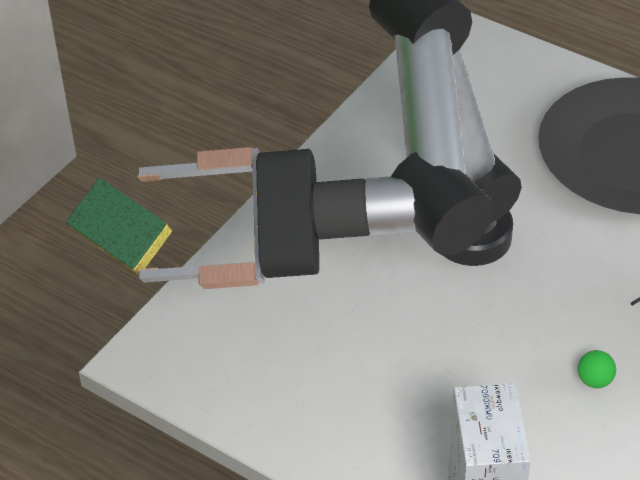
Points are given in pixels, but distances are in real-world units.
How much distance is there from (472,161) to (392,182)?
0.880 feet

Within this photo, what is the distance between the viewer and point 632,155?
2013mm

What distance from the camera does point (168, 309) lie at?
1.856 m

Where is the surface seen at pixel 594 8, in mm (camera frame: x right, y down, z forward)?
(590, -498, 3373)

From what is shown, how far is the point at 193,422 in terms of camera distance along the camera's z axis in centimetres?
174.0

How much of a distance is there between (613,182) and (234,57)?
145.1 centimetres

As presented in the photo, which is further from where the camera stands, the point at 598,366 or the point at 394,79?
the point at 394,79

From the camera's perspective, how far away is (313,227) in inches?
60.58

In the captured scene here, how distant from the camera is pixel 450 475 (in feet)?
5.354

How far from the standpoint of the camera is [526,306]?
1847mm

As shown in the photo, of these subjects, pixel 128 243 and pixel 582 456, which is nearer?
pixel 128 243

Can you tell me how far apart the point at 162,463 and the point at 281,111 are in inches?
34.59

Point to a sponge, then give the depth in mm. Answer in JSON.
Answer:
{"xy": [119, 226], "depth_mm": 1568}

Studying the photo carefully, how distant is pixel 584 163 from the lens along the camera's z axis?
2005 millimetres

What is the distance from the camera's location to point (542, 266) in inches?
74.40

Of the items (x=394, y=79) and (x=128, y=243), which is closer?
(x=128, y=243)

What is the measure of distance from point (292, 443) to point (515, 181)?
40.3 centimetres

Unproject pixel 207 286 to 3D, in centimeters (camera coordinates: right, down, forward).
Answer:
(-11.1, 4.6, 155.4)
